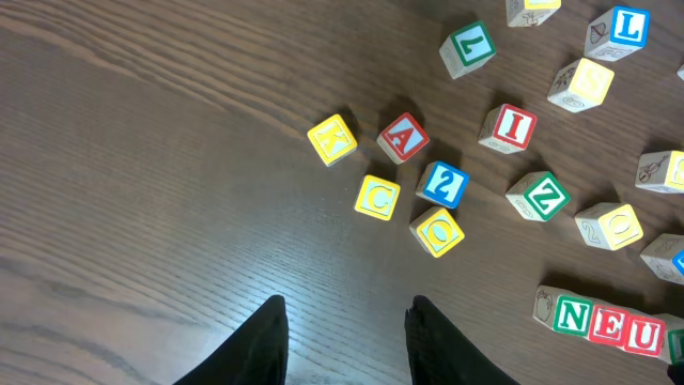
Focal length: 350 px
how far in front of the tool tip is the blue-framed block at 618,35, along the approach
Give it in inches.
9
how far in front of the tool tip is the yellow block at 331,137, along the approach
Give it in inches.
8
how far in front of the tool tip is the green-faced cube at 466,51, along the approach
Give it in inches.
9
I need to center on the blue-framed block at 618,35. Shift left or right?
right
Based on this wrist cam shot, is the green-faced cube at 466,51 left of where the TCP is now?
No.
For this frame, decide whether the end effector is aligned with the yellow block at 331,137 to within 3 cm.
Yes.
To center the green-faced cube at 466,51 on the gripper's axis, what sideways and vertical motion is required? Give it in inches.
4 right; 2 up
